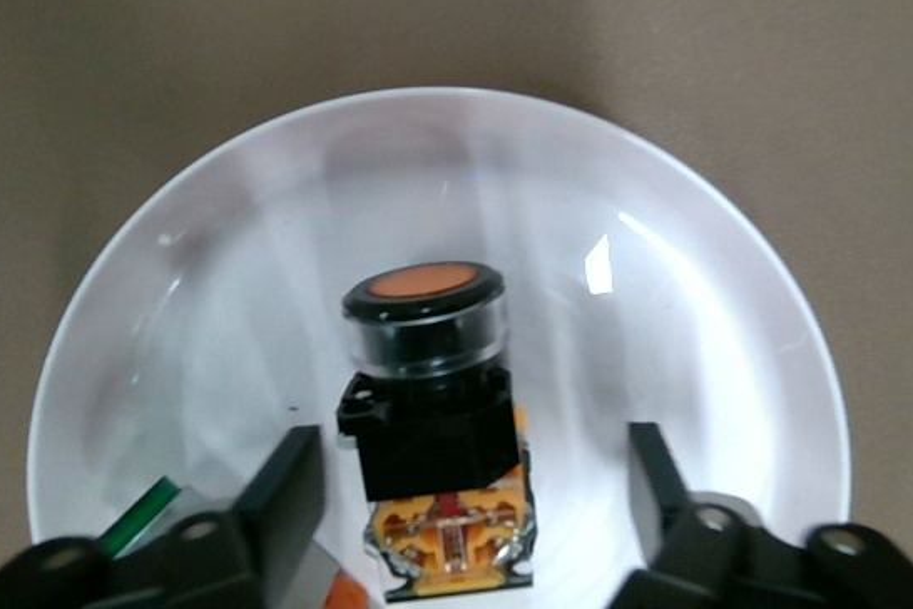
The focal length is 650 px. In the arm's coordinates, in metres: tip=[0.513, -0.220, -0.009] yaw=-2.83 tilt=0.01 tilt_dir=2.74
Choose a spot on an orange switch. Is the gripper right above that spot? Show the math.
Orange switch: pixel (430, 427)
Spot straight below the gripper: (474, 445)
Offset right in the image ~ -0.007 m
Offset up in the image ~ 0.021 m
Image right, in the arm's axes = (cos(yaw), sin(yaw)) = (cos(-2.83), sin(-2.83)) = (-0.952, -0.307)
Image up, in the arm's axes = (-sin(yaw), cos(yaw)) = (0.307, -0.952)
Move = offset right * image right + offset up * image up = -0.007 * (-0.952, -0.307) + 0.021 * (0.307, -0.952) = (0.013, -0.018) m
Goal = tip + move = (0.513, -0.220) + (0.013, -0.018) = (0.526, -0.238) m
Distance to move = sqrt(0.013**2 + (-0.018)**2) = 0.022 m
Lined up (within 0.02 m)? 0.022 >= 0.02, so no
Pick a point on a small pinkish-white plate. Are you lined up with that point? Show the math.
Small pinkish-white plate: pixel (698, 291)
Spot straight below the gripper: (474, 445)
Offset right in the image ~ 0.053 m
Offset up in the image ~ 0.041 m
Image right, in the arm's axes = (cos(yaw), sin(yaw)) = (cos(-2.83), sin(-2.83)) = (-0.952, -0.307)
Image up, in the arm's axes = (-sin(yaw), cos(yaw)) = (0.307, -0.952)
Move = offset right * image right + offset up * image up = 0.053 * (-0.952, -0.307) + 0.041 * (0.307, -0.952) = (-0.038, -0.055) m
Goal = tip + move = (0.513, -0.220) + (-0.038, -0.055) = (0.475, -0.275) m
Distance to move = sqrt((-0.038)**2 + (-0.055)**2) = 0.067 m
Lined up (within 0.02 m)? 0.067 >= 0.02, so no
